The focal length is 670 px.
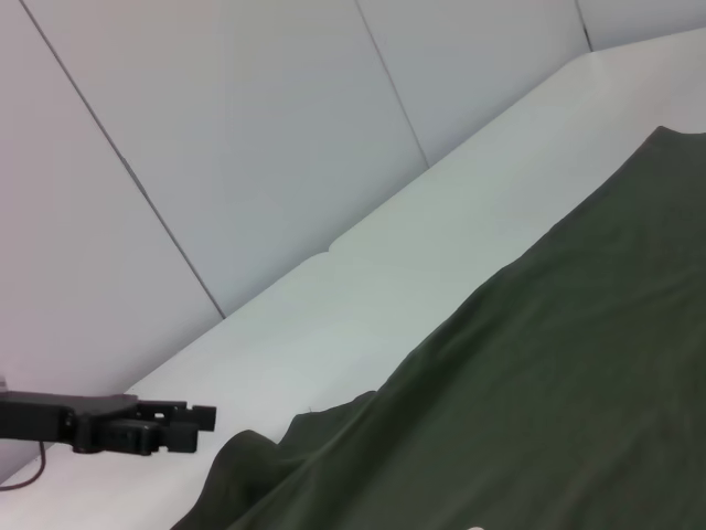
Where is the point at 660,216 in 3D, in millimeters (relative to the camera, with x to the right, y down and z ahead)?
(253, -42, 566)

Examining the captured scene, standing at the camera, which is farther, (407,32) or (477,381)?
(407,32)

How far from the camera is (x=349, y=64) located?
0.921 m

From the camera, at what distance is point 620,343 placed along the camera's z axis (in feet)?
1.478

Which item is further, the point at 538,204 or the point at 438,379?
the point at 538,204

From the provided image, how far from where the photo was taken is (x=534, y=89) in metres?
1.089

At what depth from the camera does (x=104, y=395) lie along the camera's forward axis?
2.637 feet

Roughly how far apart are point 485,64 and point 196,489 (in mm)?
777

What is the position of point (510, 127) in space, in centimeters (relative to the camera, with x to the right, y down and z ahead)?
(22.0, -20.4, 98.0)

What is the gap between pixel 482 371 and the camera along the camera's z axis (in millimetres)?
491

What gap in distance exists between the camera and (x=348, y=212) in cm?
95.4

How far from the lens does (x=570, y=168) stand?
0.751 m

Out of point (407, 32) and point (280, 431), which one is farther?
point (407, 32)

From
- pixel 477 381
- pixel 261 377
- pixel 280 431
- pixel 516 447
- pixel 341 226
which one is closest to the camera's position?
pixel 516 447

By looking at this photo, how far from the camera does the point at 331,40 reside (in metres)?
0.901

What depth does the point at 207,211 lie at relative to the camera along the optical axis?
0.845 m

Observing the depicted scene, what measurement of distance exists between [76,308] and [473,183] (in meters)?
0.502

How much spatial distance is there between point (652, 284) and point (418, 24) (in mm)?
613

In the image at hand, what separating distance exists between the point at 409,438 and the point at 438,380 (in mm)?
63

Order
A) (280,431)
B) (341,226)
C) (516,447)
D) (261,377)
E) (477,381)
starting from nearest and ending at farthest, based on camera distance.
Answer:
(516,447)
(477,381)
(280,431)
(261,377)
(341,226)

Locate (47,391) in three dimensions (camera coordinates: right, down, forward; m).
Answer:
(-0.354, 0.141, 0.768)

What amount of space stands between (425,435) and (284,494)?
4.28 inches

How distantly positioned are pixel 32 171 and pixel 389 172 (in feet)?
1.553
